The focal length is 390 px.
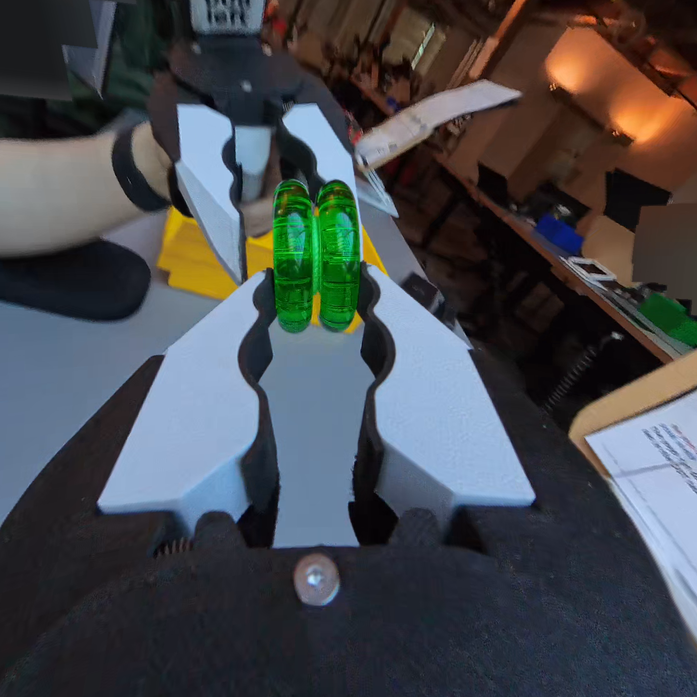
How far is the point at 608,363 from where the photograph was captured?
68.96 inches

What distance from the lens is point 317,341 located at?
1.790ft

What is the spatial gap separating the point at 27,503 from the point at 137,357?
0.355 metres

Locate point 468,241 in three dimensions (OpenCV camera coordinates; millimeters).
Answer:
(1320, -1229, 4357)

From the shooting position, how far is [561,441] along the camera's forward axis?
77 mm

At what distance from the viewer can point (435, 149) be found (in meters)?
4.158

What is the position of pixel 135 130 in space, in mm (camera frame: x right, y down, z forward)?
(-163, -168, 273)

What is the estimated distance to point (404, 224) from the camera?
3901 millimetres

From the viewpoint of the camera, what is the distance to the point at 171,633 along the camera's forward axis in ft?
0.159

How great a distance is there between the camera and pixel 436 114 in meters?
1.083

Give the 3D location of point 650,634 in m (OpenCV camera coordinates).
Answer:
(0.037, 0.034, 0.056)

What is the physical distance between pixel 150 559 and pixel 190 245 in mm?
427

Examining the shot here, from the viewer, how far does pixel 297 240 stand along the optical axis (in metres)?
0.120

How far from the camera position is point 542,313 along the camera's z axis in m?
3.764

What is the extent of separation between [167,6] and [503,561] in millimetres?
1254

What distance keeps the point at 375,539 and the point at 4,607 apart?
34.6cm
